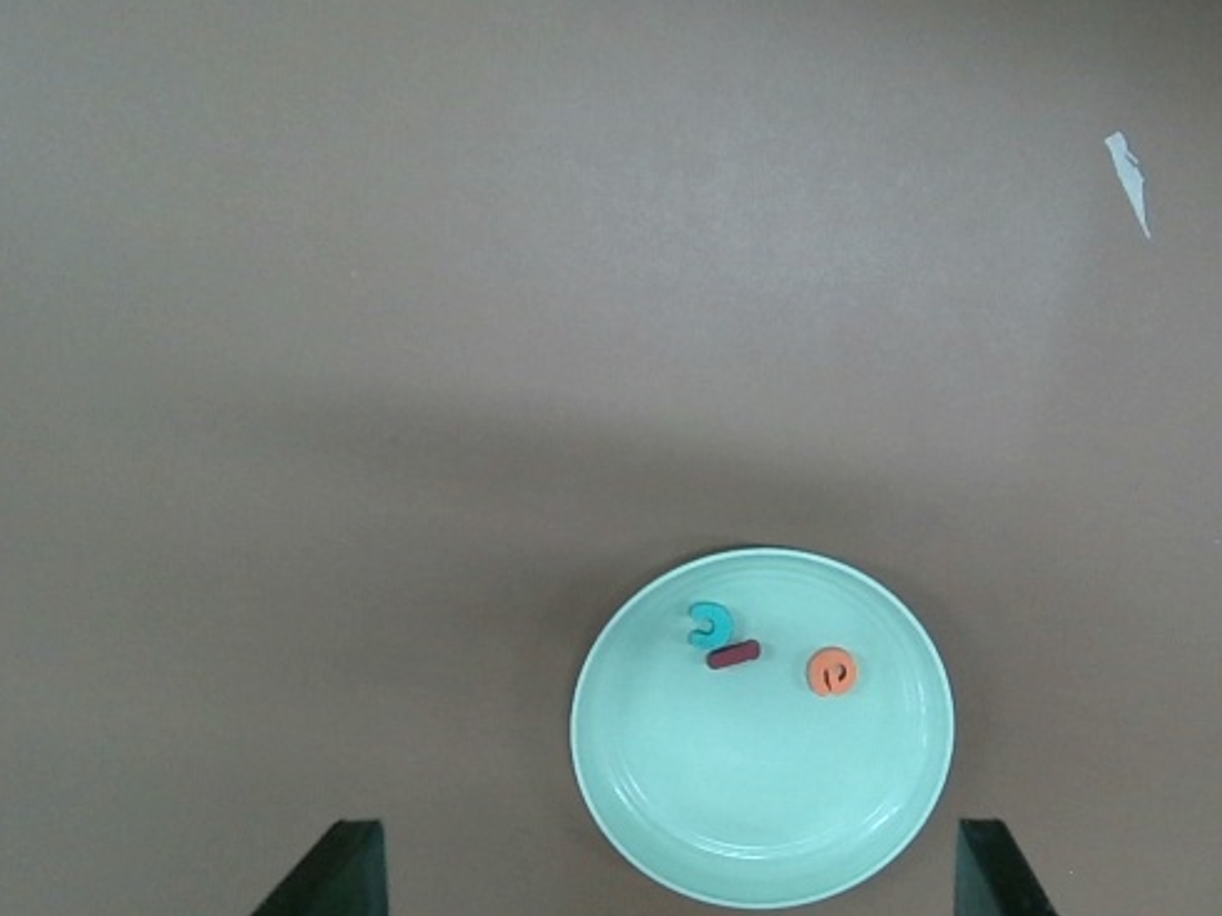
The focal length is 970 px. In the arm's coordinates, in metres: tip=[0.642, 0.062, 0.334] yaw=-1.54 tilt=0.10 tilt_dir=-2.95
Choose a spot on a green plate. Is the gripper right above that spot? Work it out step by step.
Green plate: pixel (752, 802)
Where the gripper would land: (703, 472)
Gap right in the image ≈ 0.022 m
Gap up in the image ≈ -0.182 m
Image right, in the arm's axes = (cos(yaw), sin(yaw)) = (cos(-1.54), sin(-1.54)) = (0.031, -1.000)
Image up, in the arm's axes = (-sin(yaw), cos(yaw)) = (1.000, 0.031)
Move = gap right · image right + gap up · image up = 0.022 · (0.031, -1.000) + (-0.182) · (1.000, 0.031) = (-0.181, -0.028) m
Goal = tip + move = (0.642, 0.062) + (-0.181, -0.028) = (0.461, 0.034) m
Distance to move = √((-0.181)² + (-0.028)²) = 0.183 m
Lined up (within 0.02 m)? 0.183 ≥ 0.02, so no
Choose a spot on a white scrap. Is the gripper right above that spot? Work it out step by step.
White scrap: pixel (1133, 180)
Where the gripper would land: (703, 472)
Gap right in the image ≈ 0.220 m
Gap up in the image ≈ 0.143 m
Image right, in the arm's axes = (cos(yaw), sin(yaw)) = (cos(-1.54), sin(-1.54)) = (0.031, -1.000)
Image up, in the arm's axes = (-sin(yaw), cos(yaw)) = (1.000, 0.031)
Move = gap right · image right + gap up · image up = 0.220 · (0.031, -1.000) + 0.143 · (1.000, 0.031) = (0.150, -0.216) m
Goal = tip + move = (0.642, 0.062) + (0.150, -0.216) = (0.792, -0.154) m
Distance to move = √(0.150² + (-0.216)²) = 0.263 m
Lined up (within 0.02 m)? 0.263 ≥ 0.02, so no
